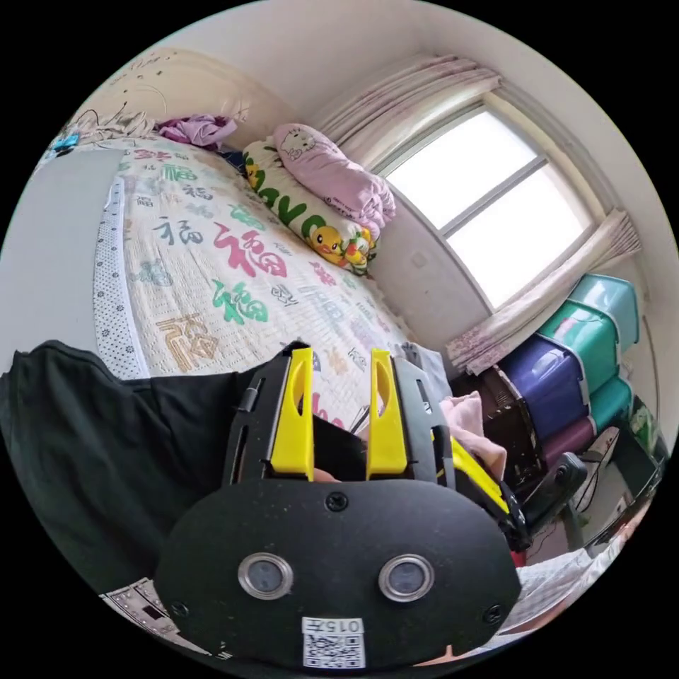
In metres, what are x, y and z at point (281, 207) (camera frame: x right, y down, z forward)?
(-0.291, -0.658, 0.794)

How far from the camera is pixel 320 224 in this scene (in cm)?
78.7

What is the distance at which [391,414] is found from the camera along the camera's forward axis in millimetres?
78

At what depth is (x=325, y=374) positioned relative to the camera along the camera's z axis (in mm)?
415

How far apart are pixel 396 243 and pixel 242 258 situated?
121.8 centimetres

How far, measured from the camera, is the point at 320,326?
0.513 meters

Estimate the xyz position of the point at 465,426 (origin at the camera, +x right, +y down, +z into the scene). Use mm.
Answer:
(246, 162, 334)

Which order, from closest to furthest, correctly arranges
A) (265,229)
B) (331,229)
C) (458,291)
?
(265,229), (331,229), (458,291)

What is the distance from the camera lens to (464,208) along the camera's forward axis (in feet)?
4.036

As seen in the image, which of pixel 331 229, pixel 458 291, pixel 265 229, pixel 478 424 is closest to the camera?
pixel 478 424

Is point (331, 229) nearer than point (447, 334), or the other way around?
point (331, 229)

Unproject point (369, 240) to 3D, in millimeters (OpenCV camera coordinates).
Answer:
(153, -590, 1024)

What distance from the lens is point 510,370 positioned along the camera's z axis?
3.108 feet

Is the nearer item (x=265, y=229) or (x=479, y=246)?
(x=265, y=229)

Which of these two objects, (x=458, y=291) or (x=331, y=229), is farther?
(x=458, y=291)

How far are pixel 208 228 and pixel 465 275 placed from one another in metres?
1.476

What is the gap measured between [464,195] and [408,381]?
1.953 meters

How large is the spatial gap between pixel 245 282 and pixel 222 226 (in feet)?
0.779

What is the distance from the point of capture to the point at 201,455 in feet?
0.504

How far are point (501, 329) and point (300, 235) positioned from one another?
1.299 m

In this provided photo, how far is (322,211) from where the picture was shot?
784 millimetres

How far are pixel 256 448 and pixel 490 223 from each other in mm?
1970

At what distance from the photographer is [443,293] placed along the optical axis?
129.4 cm
